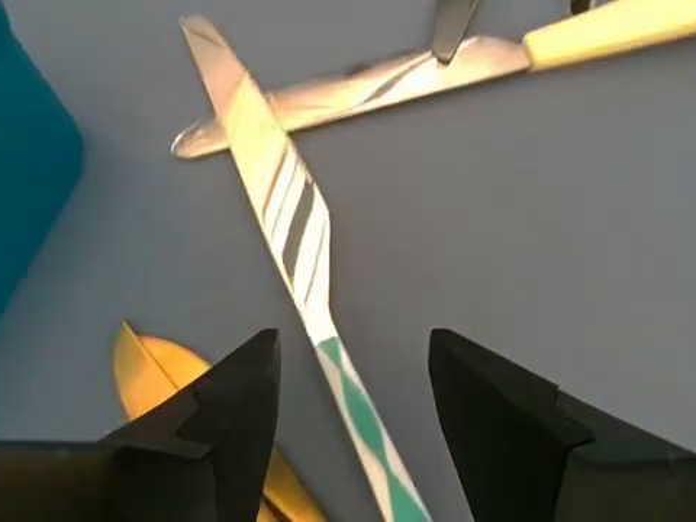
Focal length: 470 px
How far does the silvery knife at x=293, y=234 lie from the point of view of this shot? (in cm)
13.3 centimeters

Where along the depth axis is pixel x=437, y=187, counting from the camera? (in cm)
13.8 centimeters

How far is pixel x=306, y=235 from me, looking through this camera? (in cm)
13.3 centimeters

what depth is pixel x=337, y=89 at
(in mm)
142 millimeters

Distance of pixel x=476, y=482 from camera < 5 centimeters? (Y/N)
N

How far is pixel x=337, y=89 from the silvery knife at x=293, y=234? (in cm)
4.7 centimeters

